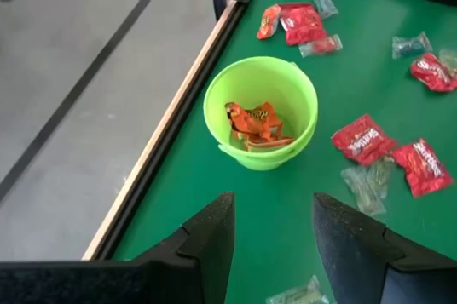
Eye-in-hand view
[INFO] up-down alignment to the lime green basket at pixel (261, 79), tool frame: 2 centimetres up
[INFO] fingers to the lime green basket at pixel (261, 79) forward along the tool axis: 33 centimetres
